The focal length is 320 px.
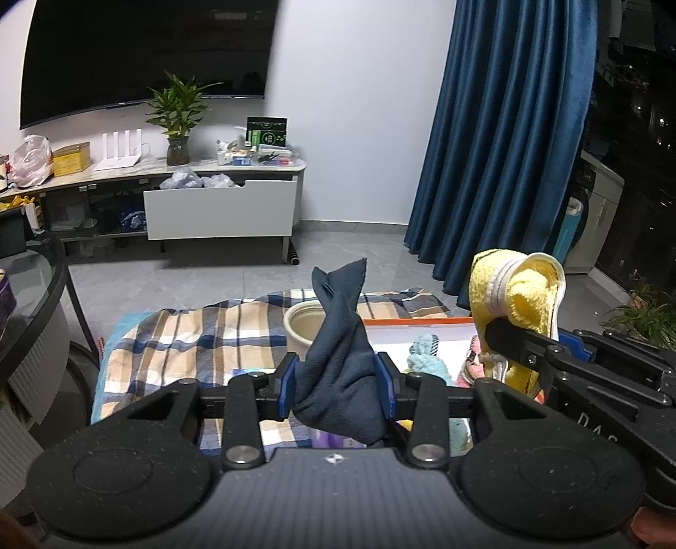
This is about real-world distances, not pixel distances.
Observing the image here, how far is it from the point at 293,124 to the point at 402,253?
36.25 inches

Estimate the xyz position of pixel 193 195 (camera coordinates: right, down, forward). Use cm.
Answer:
(-53.2, -34.5, 105.8)

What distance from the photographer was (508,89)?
2.992ft

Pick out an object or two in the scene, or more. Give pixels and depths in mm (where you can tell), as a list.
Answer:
- dark blue cloth [342, 372]: 140 mm
- yellow towel [513, 313]: 133 mm
- white tray [393, 338]: 477 mm
- television [144, 55]: 949 mm
- plaid cloth [178, 338]: 427 mm
- cream pot [302, 327]

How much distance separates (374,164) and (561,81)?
113.2 centimetres

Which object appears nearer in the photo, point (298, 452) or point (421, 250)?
point (298, 452)

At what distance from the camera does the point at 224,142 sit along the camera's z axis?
3.887 feet

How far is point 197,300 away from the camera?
1.140 meters

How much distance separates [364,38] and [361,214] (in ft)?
3.434

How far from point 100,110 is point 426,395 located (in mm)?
1795

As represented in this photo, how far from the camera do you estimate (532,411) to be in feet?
0.236

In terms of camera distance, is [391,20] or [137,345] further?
[391,20]

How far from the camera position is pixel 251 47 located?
1.104 meters

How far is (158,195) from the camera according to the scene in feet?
3.312

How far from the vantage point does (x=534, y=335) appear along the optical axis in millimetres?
132

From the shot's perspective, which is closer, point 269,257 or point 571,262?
point 269,257

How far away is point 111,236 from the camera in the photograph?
1.133m

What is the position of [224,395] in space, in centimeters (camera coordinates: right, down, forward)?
(-3.7, 3.6, 9.5)
